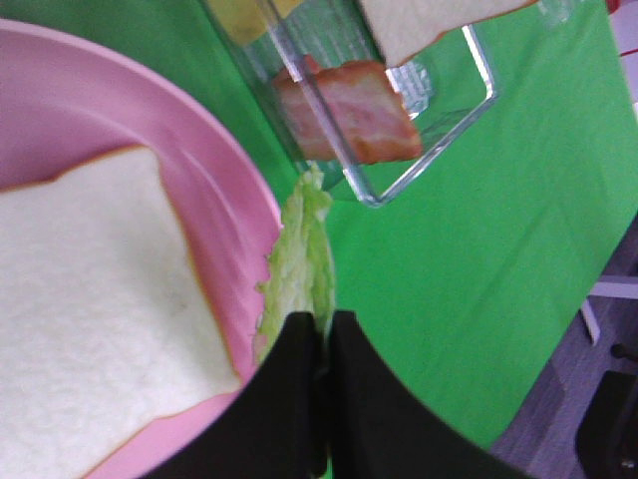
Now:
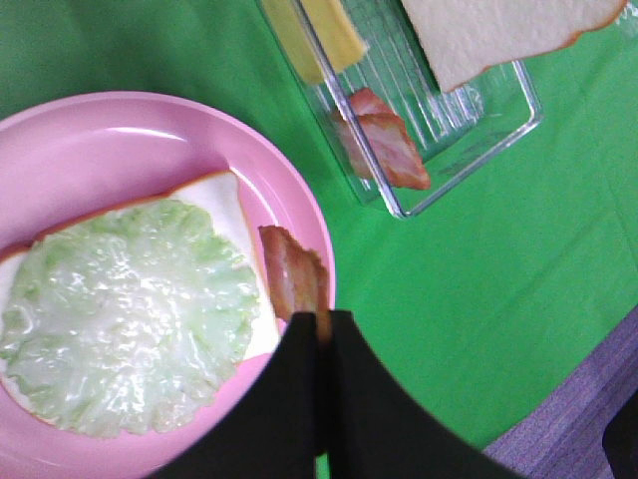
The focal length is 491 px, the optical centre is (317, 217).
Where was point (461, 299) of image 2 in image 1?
[428, 305]
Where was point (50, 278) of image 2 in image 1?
out of view
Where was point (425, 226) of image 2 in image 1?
[384, 221]
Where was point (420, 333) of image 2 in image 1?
[389, 350]
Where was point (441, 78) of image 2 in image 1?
[387, 50]
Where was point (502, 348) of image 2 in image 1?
[474, 358]
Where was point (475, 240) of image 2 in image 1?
[436, 237]
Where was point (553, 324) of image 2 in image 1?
[517, 326]
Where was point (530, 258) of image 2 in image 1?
[490, 254]
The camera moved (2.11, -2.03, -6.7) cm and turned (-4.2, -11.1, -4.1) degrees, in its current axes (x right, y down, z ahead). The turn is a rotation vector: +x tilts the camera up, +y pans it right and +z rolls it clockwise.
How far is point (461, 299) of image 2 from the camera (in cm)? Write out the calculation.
In image 1: (428, 305)
Lens distortion: small
Without the rotation = (428, 305) rotated by (4.2, 11.1, 4.1) degrees = (526, 284)
Disparity in x = 526 - 461 = 65 px
Pixels from centre = 526 - 317 = 209 px
Depth = (focal length · move right - pixels from centre · move ahead) / disparity = (491 · 2.11 - 209 · (-6.7)) / 65 = (1036.01 - (-1400.3)) / 65 = 2436.31 / 65 = 37.5 cm
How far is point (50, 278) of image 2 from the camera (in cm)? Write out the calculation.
In image 1: out of view, so can't triangulate
Depth ≈ 22.6 cm
